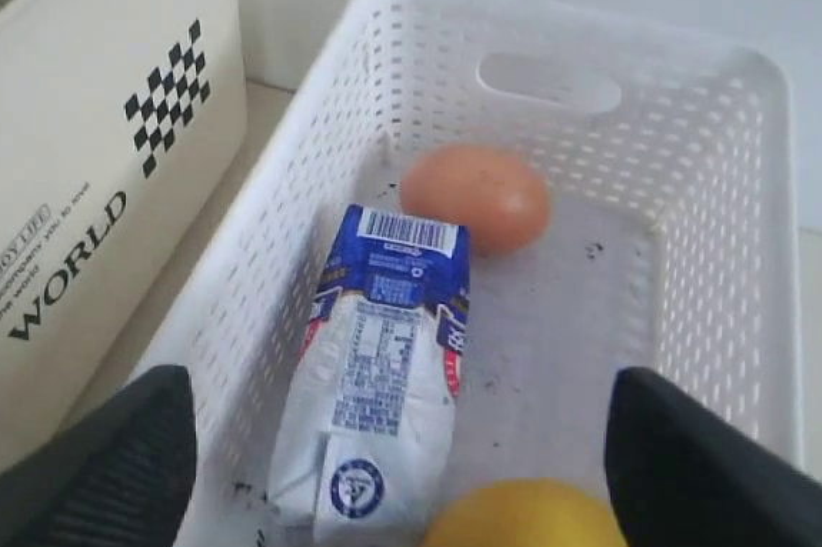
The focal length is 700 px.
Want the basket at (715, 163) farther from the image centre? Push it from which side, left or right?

left

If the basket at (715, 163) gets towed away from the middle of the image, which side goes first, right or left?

right

